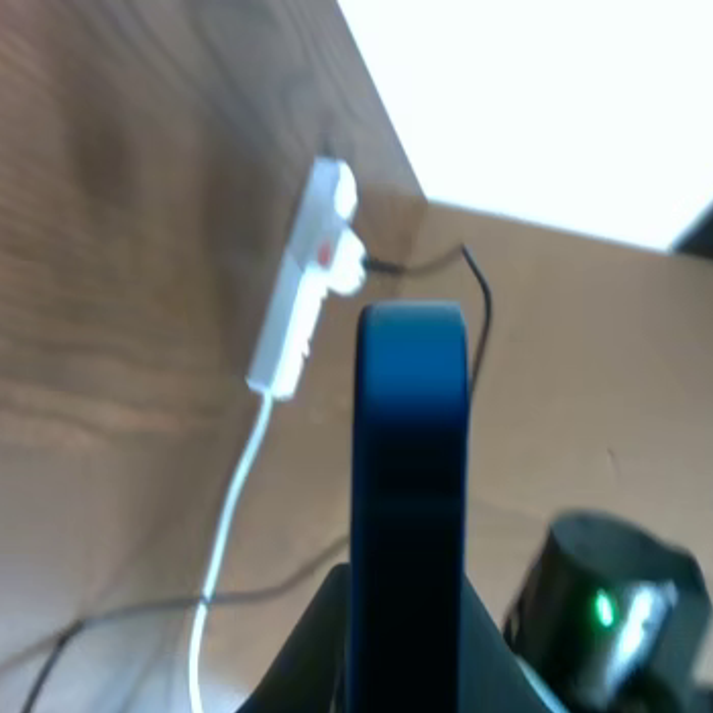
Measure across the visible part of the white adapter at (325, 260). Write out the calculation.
Real size ~ 20.5 cm
Endpoints: (282, 400), (352, 175)
Size in the image = sqrt((352 - 282)**2 + (400 - 175)**2) = 236 px
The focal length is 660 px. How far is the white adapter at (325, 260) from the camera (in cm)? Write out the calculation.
Depth = focal length * real size / size in the image = 660 * 20.5 / 236 = 57.3 cm
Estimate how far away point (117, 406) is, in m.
0.384
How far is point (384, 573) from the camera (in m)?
0.066
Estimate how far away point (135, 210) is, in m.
0.350
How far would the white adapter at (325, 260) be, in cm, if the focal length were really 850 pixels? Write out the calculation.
Depth = focal length * real size / size in the image = 850 * 20.5 / 236 = 73.8 cm
